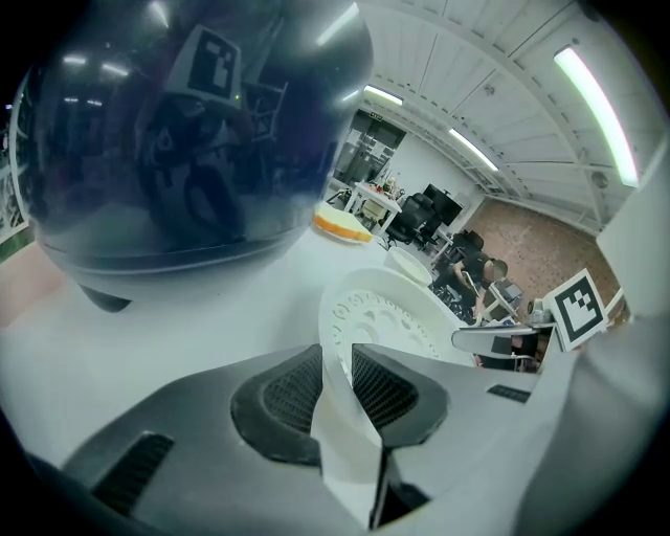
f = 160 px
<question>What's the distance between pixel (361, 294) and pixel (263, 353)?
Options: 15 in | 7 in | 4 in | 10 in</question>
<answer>4 in</answer>
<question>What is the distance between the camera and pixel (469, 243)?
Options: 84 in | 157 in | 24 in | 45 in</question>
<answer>84 in</answer>
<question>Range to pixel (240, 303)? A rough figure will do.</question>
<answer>5 in</answer>
